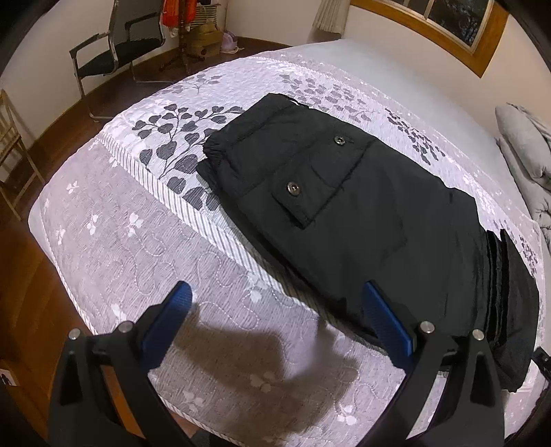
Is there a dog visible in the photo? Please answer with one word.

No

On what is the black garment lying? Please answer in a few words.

On the bed.

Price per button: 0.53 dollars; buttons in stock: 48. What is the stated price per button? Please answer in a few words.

0.53 dollars

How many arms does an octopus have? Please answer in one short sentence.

An octopus has eight arms.

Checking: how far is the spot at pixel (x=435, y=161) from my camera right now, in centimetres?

36.4 cm

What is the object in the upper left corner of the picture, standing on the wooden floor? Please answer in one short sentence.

It is a chair with a dark seat and metal legs.

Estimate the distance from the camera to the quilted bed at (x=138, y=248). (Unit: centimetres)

16.2 cm

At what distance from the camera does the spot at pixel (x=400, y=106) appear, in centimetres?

49.1 cm

